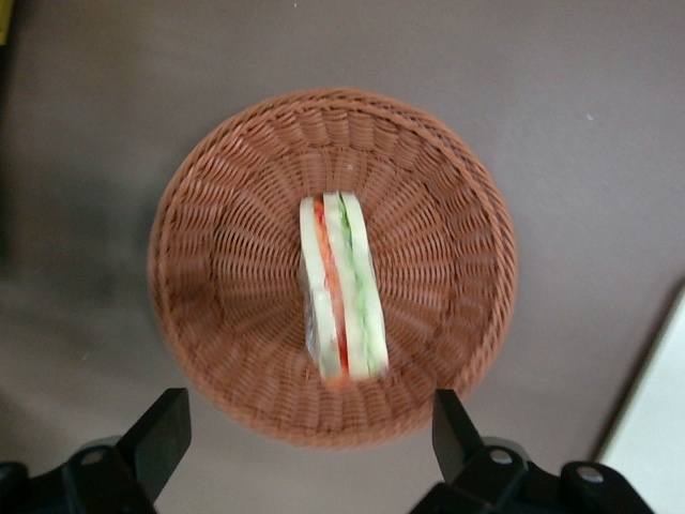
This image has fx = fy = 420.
> Relative to the hand, does the round reddish-brown wicker basket seen at (224,278) fall on the left or right?
a) right
b) left
b
> What's the along-axis gap between the gripper tips and the round reddish-brown wicker basket seen at (224,278)?
a) 38 cm
b) 12 cm
c) 21 cm
d) 7 cm
c
> Is the gripper more to the left than the tray seen at (655,428) is?
a) No
b) Yes
b
